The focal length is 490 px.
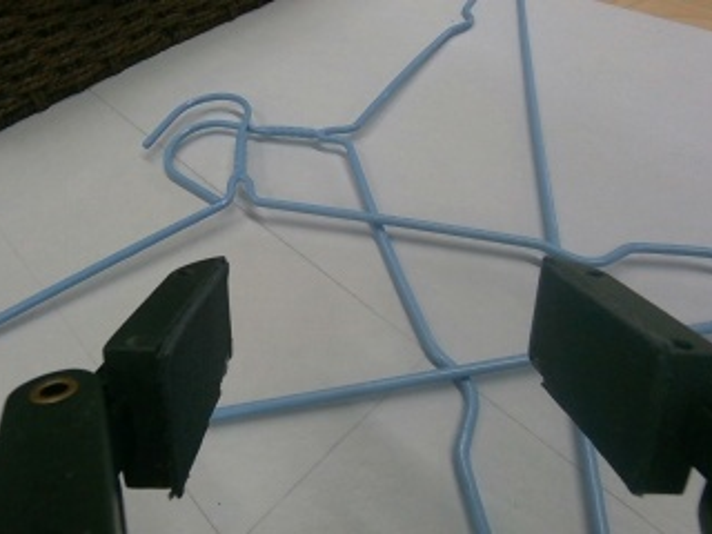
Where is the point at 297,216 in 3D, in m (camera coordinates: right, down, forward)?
(-0.028, -0.024, 0.230)

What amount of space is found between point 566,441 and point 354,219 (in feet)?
0.407

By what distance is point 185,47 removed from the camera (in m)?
0.338

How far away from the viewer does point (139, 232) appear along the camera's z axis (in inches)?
9.01

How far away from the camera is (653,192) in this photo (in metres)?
0.228

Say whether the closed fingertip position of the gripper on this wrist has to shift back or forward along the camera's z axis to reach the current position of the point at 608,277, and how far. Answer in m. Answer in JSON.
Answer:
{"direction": "back", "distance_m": 0.022}

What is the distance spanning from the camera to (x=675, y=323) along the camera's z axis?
0.075 meters

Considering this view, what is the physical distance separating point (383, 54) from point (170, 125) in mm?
145

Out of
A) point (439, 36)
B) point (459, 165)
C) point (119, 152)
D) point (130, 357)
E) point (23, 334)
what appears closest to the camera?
point (130, 357)

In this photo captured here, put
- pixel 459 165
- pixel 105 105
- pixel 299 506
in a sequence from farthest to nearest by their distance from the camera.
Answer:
pixel 105 105 → pixel 459 165 → pixel 299 506

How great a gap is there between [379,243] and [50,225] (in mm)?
164

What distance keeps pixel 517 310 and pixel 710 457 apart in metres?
0.126

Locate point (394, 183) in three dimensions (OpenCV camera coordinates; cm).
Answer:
(1.9, -4.1, 24.1)

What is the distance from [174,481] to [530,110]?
0.865 feet

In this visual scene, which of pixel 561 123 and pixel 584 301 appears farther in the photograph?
pixel 561 123

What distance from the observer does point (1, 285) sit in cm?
21.2

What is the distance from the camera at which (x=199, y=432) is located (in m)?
0.080

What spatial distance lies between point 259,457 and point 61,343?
0.323ft

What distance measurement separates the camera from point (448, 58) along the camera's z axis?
31.0 centimetres

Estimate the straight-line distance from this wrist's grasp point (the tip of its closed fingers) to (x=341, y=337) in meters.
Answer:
0.079

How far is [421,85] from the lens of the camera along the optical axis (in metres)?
0.293

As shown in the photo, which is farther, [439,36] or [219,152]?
[439,36]

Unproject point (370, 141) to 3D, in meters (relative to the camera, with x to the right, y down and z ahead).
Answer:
(0.008, -0.068, 0.262)

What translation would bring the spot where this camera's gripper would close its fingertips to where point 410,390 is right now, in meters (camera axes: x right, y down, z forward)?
(0.015, 0.038, 0.060)

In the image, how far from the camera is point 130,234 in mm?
228

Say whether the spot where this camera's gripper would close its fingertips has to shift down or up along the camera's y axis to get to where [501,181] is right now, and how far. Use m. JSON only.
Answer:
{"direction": "up", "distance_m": 0.048}

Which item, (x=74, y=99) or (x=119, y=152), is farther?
(x=74, y=99)
